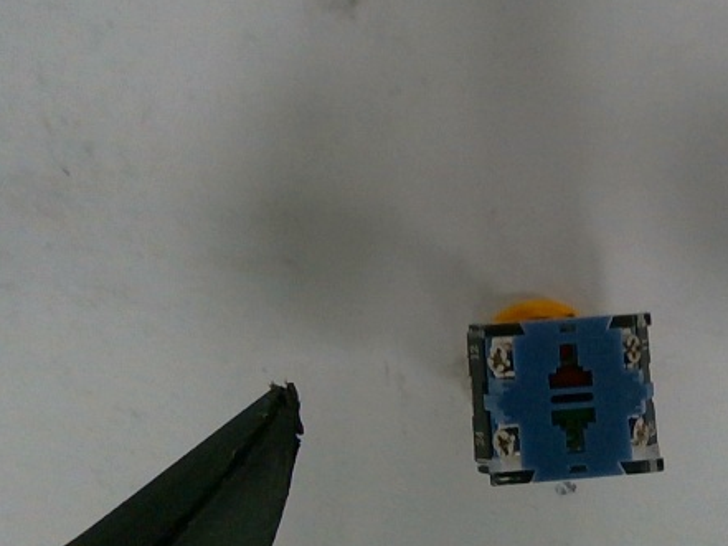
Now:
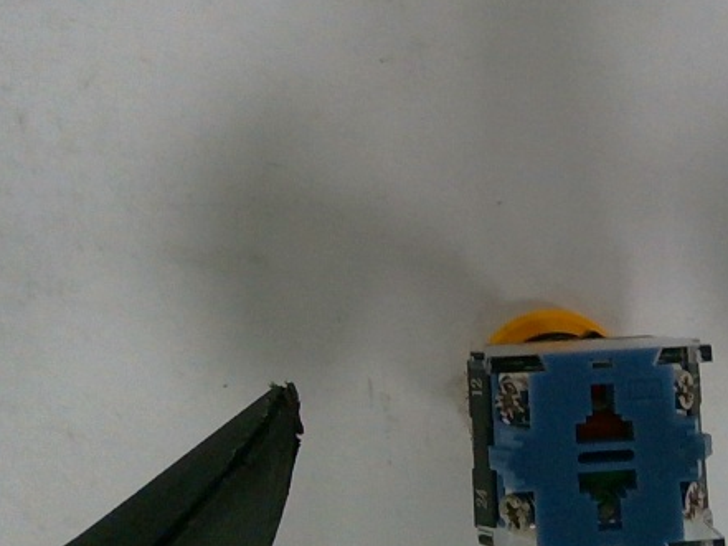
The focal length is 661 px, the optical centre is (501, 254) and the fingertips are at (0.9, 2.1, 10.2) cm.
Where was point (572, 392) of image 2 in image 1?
[546, 350]
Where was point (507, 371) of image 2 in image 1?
[497, 336]
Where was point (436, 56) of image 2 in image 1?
[438, 88]
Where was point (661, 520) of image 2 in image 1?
[614, 445]
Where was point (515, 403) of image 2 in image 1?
[503, 360]
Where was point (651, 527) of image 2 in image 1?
[607, 450]
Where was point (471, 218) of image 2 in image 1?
[469, 224]
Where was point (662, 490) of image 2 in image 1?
[615, 423]
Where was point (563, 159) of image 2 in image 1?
[546, 172]
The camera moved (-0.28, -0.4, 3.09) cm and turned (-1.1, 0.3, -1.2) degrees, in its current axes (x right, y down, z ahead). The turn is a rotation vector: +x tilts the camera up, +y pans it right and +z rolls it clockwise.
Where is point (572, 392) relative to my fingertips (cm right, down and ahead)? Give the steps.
In image 1: (546, 350)
Lens distortion: small
Without the rotation = (546, 350) rotated by (1.1, -0.3, 1.2) degrees = (541, 338)
Parallax in y = 338 - 392 = -54 px
Pixels from centre = 338 - 254 = 84 px
Depth = (focal length × move down - pixels from centre × move ahead) / parallax = (661 × (-0.4) - 84 × 3.09) / (-54) = (-264.4 - 259.56) / (-54) = -523.96 / (-54) = 9.7 cm
Right of the camera = (x - centre x) × depth / focal length = (572 - 501) × 9.7 / 661 = 1.0 cm
Down from the camera = (y - centre y) × depth / focal length = (392 - 254) × 9.7 / 661 = 2.0 cm
From the fingertips = (right, down, depth) - fingertips = (1.0, 2.0, 9.7) - (0.9, 2.1, 10.2) = (0.1, -0.1, -0.5) cm
Is that point where the fingertips would close? yes
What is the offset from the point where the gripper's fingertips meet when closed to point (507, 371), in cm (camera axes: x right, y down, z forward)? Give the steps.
In image 1: (497, 336)
Lens distortion: small
Without the rotation = (497, 336) rotated by (1.1, -0.3, 1.2) degrees = (492, 323)
Parallax in y = 323 - 371 = -48 px
Pixels from centre = 323 - 254 = 69 px
Depth = (focal length × move down - pixels from centre × move ahead) / parallax = (661 × (-0.4) - 69 × 3.09) / (-48) = (-264.4 - 213.21) / (-48) = -477.61 / (-48) = 10.0 cm
Right of the camera = (x - centre x) × depth / focal length = (507 - 501) × 10.0 / 661 = 0.1 cm
Down from the camera = (y - centre y) × depth / focal length = (371 - 254) × 10.0 / 661 = 1.8 cm
From the fingertips = (right, down, depth) - fingertips = (0.1, 1.8, 10.0) - (0.9, 2.1, 10.2) = (-0.8, -0.3, -0.2) cm
Is that point where the fingertips would close? yes
